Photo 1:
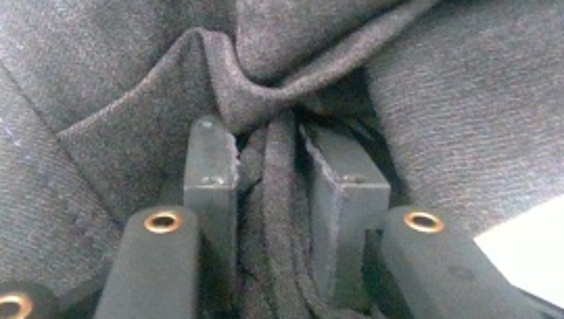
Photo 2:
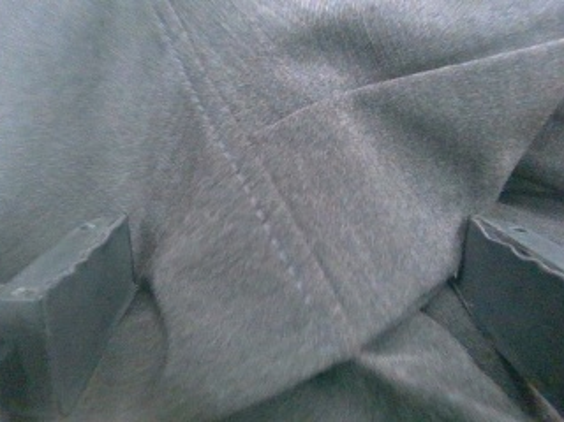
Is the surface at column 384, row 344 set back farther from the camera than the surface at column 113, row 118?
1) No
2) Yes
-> 1) No
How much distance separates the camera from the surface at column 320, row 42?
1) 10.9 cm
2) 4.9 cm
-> 1) 10.9 cm
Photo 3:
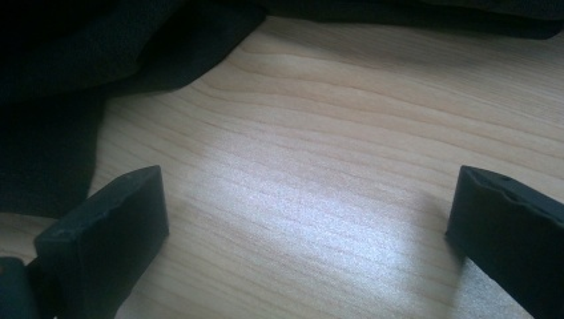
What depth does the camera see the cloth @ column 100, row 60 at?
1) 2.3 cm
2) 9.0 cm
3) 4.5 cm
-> 2) 9.0 cm
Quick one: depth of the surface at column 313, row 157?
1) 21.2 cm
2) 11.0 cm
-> 2) 11.0 cm
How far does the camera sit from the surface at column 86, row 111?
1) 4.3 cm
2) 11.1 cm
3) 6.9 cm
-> 2) 11.1 cm
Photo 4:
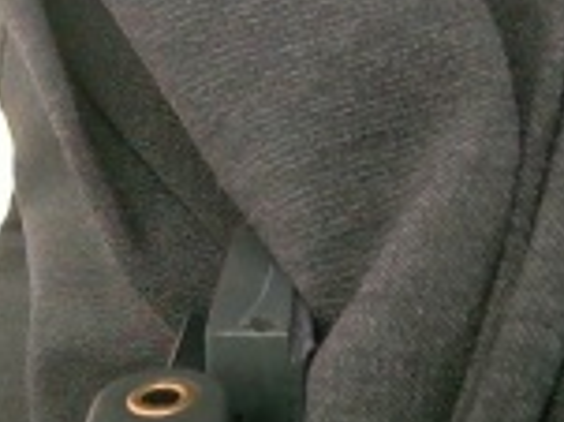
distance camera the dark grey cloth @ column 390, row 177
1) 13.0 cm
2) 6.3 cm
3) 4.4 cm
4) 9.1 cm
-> 4) 9.1 cm
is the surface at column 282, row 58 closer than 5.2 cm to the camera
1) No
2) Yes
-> 1) No
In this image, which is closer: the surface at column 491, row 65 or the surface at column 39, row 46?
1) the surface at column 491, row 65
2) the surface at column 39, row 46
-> 1) the surface at column 491, row 65
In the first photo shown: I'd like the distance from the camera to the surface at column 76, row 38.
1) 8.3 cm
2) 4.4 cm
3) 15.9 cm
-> 1) 8.3 cm
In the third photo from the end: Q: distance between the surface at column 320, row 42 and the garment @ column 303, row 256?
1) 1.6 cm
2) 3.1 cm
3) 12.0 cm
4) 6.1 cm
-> 4) 6.1 cm
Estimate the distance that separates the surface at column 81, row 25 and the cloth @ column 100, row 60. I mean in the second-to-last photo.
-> 1.0 cm
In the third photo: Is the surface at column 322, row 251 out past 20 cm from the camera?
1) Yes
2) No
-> 2) No
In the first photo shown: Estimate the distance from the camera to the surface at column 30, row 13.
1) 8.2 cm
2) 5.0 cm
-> 1) 8.2 cm
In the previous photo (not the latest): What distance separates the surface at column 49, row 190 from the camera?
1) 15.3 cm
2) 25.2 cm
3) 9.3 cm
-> 3) 9.3 cm
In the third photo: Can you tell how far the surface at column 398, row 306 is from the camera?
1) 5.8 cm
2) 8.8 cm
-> 2) 8.8 cm
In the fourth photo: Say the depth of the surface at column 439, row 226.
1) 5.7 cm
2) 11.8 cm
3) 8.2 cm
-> 3) 8.2 cm
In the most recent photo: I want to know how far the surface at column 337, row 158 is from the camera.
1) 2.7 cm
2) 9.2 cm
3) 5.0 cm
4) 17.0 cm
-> 2) 9.2 cm
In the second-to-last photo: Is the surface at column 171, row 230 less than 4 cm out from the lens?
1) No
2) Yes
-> 1) No
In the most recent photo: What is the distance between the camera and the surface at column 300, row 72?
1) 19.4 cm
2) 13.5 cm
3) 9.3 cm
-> 3) 9.3 cm
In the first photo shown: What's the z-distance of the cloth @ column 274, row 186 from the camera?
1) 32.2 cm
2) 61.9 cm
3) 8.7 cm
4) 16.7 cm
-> 3) 8.7 cm
